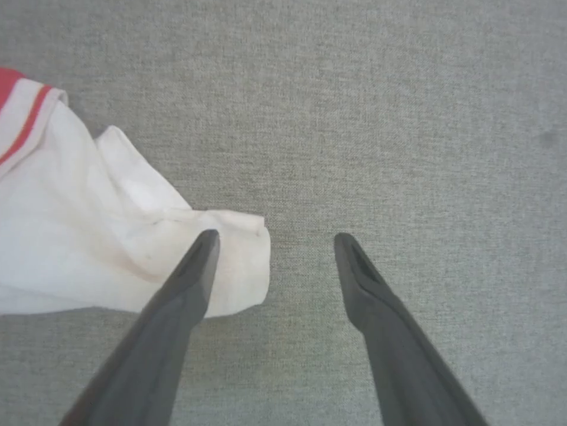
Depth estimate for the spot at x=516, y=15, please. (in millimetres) 162 mm
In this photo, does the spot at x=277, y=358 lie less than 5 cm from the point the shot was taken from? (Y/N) N
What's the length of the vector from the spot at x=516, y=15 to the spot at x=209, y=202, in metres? 0.195 m
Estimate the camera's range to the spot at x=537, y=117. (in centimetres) 16.2 cm
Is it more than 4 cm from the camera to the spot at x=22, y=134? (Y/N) Y
